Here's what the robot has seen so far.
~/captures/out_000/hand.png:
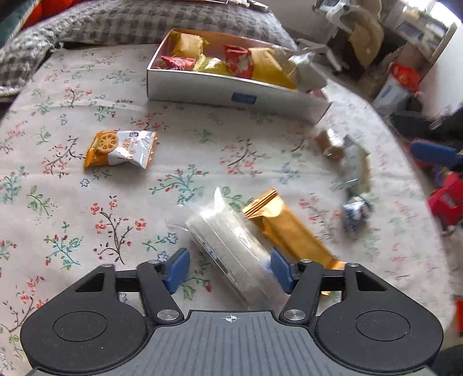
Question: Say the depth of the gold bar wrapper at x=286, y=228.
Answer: approx. 0.183 m

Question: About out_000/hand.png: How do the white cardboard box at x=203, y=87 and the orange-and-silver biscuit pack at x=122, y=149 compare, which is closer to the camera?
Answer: the orange-and-silver biscuit pack

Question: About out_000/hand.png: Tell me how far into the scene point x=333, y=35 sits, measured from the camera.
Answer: approx. 1.344 m

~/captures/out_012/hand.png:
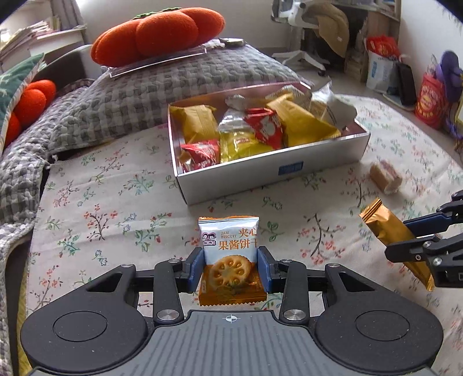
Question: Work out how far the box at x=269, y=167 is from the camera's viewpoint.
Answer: approx. 0.230 m

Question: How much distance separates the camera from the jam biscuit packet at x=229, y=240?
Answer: approx. 0.146 m

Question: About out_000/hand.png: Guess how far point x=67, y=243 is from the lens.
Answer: approx. 0.140 m

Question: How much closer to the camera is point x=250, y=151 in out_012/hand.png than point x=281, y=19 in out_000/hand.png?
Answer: 1.396 m

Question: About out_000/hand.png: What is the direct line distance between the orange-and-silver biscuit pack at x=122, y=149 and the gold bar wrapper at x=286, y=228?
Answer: approx. 0.169 m

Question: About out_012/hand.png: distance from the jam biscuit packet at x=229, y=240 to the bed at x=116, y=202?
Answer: approx. 0.182 m

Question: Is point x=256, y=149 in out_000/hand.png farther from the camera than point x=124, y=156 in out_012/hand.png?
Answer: no

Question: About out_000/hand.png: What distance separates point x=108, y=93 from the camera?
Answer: approx. 0.236 m

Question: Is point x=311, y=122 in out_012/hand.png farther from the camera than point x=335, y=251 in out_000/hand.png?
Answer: yes

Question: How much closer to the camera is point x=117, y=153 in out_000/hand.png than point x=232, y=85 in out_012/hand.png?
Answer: 0.184 m

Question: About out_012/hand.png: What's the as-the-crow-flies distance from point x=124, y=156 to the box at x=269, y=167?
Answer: approx. 0.230 m

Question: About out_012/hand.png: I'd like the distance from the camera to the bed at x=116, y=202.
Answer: approx. 0.251 m

